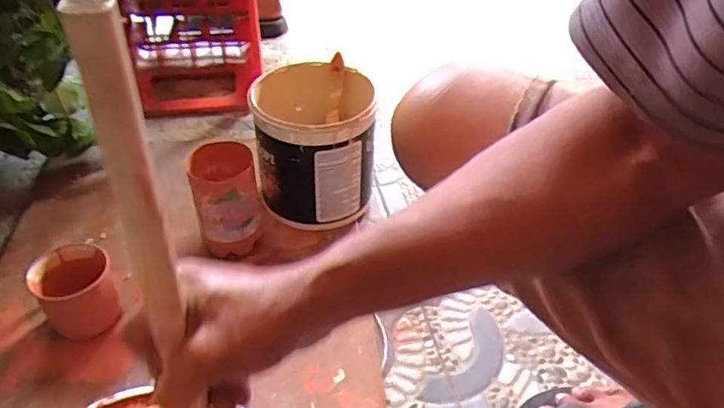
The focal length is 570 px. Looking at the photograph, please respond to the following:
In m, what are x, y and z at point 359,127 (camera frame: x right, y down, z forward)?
(-0.004, -0.103, 0.769)

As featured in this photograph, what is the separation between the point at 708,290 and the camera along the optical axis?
0.39m

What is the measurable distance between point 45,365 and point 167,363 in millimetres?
418

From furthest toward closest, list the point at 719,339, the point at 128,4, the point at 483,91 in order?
the point at 128,4
the point at 483,91
the point at 719,339

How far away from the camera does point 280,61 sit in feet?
4.44

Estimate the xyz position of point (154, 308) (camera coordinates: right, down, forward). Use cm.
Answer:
(-11.6, 5.9, 32.2)

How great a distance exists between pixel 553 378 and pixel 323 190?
386mm

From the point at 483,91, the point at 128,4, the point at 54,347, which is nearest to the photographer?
the point at 483,91

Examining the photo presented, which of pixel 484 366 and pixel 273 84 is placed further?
pixel 273 84

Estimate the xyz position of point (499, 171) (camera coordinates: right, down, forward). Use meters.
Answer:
(0.085, -0.020, 0.353)

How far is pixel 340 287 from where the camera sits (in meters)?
0.35

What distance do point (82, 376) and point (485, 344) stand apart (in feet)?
1.57

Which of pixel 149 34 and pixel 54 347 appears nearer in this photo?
pixel 54 347

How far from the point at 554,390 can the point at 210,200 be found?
1.557 ft

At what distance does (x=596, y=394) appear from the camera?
2.111ft

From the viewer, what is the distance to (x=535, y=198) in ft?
1.15

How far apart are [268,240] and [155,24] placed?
0.69 m

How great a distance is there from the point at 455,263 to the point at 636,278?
13.6 cm

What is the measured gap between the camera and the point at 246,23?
1237 mm

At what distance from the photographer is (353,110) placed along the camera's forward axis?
0.88 metres

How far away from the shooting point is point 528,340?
2.397ft

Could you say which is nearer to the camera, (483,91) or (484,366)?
(483,91)

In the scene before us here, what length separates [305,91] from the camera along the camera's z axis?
881 millimetres
